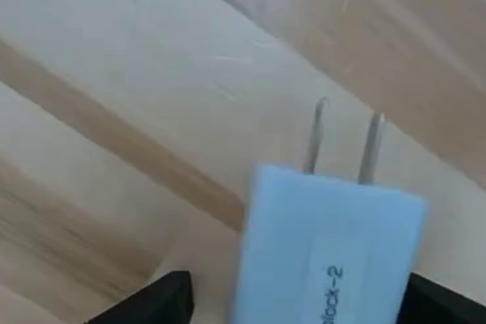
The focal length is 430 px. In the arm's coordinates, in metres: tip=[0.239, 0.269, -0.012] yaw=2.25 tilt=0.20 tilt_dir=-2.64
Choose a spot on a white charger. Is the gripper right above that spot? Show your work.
White charger: at (333, 228)
Where the gripper would land: (295, 289)
Offset right in the image ≈ 0.004 m
Offset up in the image ≈ 0.020 m
Image right, in the arm's axes = (cos(yaw), sin(yaw)) = (cos(2.25), sin(2.25)) = (-0.628, 0.778)
Image up, in the arm's axes = (-sin(yaw), cos(yaw)) = (-0.778, -0.628)
Move = offset right * image right + offset up * image up = 0.004 * (-0.628, 0.778) + 0.020 * (-0.778, -0.628) = (-0.018, -0.009) m
New position = tip + move = (0.239, 0.269) + (-0.018, -0.009) = (0.221, 0.260) m
Distance to move = sqrt((-0.018)^2 + (-0.009)^2) = 0.02012 m
Lined up (within 0.02 m)? 0.02012 >= 0.02, so no
